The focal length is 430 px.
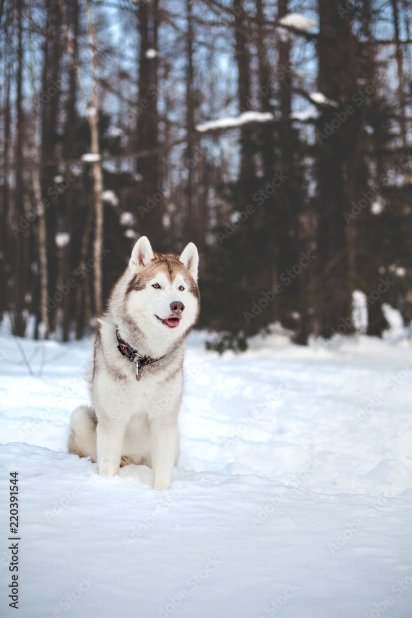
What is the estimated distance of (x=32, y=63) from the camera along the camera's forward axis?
10.8 m

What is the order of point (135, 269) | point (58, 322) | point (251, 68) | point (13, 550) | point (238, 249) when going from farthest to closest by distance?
point (58, 322)
point (251, 68)
point (238, 249)
point (135, 269)
point (13, 550)

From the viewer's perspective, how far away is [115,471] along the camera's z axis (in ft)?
9.42

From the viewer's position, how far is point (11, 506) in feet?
7.04

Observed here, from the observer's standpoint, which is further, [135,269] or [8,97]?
[8,97]

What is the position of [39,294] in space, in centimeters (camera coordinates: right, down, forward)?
(-620, -54, 1584)

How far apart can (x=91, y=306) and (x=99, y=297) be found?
583 centimetres

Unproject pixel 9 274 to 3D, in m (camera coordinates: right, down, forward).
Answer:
(-8.78, -1.56, 19.03)

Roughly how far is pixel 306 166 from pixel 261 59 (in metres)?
2.68

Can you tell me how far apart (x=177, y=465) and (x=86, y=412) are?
968 millimetres

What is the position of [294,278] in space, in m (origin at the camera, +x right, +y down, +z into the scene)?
(2.07, -0.71, 9.93)

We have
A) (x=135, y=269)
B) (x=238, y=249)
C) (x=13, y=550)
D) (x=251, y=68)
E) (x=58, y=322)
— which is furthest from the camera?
(x=58, y=322)

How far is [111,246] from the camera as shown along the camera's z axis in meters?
15.3

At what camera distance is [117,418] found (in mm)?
2812

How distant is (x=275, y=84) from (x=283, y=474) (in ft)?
33.6

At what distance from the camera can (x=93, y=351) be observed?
10.8 feet

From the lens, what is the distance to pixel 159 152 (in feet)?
30.5

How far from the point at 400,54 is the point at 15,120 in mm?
11643

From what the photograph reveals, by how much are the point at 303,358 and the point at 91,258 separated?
863 centimetres

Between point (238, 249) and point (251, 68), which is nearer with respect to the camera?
point (238, 249)

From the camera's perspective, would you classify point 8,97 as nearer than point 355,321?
No

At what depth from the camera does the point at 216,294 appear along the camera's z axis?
31.2 feet

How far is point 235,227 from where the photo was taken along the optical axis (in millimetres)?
9641
